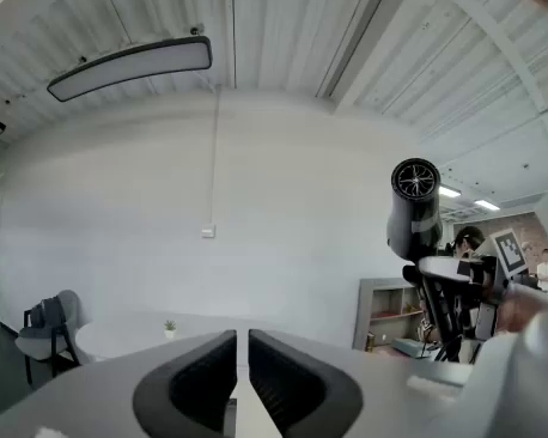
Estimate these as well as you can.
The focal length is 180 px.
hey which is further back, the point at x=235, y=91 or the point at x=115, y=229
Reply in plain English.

The point at x=235, y=91, I'd say.

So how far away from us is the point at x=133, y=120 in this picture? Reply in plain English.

Close to 1.21 meters.

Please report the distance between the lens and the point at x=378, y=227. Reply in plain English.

About 1.38 meters.

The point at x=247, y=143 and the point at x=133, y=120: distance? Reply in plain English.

~1.03 meters

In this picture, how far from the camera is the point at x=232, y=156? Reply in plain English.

It's about 1.28 meters away.

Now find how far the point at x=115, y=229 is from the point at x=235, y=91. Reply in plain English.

I'd say 1.49 meters.

